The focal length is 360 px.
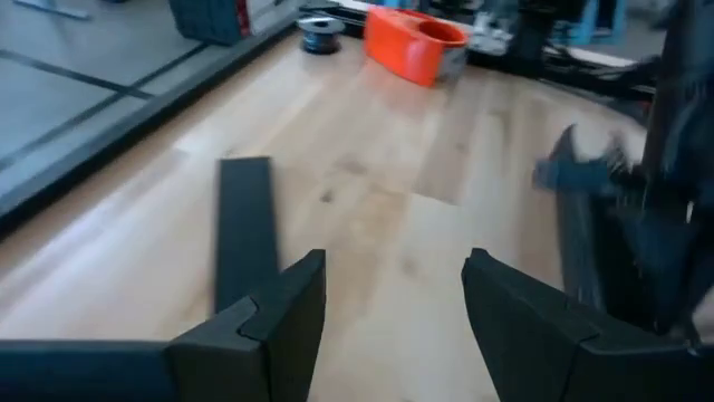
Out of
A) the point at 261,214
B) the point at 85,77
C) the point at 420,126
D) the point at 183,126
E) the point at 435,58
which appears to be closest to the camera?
the point at 261,214

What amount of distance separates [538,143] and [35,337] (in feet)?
1.608

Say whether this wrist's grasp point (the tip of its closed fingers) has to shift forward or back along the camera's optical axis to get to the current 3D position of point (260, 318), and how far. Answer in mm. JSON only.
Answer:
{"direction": "back", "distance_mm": 45}

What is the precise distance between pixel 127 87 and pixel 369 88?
237.5cm

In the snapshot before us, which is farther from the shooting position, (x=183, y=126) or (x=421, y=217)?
(x=183, y=126)

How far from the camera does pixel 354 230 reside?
0.310m

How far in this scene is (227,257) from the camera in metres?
0.279

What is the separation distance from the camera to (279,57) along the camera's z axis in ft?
1.748

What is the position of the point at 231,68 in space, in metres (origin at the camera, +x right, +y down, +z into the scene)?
(-0.169, -0.179, 0.475)

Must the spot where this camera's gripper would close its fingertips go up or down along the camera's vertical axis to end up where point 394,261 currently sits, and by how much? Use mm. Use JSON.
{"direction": "down", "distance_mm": 27}

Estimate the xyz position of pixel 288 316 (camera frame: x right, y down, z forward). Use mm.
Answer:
(-13, 21, 68)

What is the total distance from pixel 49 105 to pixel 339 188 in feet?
8.237

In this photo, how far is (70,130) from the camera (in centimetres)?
191.5

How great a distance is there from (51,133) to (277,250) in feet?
7.449

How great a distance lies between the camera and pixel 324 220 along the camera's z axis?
0.315 m

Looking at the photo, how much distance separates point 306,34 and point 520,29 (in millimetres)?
319

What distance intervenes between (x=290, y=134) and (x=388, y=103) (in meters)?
0.141

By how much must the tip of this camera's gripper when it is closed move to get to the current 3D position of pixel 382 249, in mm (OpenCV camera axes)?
(8, 18, 189)

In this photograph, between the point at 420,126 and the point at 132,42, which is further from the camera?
the point at 132,42

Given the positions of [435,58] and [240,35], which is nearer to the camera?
[435,58]

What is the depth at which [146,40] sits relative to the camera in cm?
274.6

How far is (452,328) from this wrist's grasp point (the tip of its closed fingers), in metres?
0.169

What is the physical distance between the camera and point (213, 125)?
39.9 centimetres

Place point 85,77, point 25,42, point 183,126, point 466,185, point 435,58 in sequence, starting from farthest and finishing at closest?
1. point 25,42
2. point 85,77
3. point 435,58
4. point 183,126
5. point 466,185

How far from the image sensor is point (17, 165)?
1694 millimetres

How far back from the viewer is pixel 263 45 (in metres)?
0.529

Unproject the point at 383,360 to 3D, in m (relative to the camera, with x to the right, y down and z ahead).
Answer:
(0.015, 0.101, 0.235)
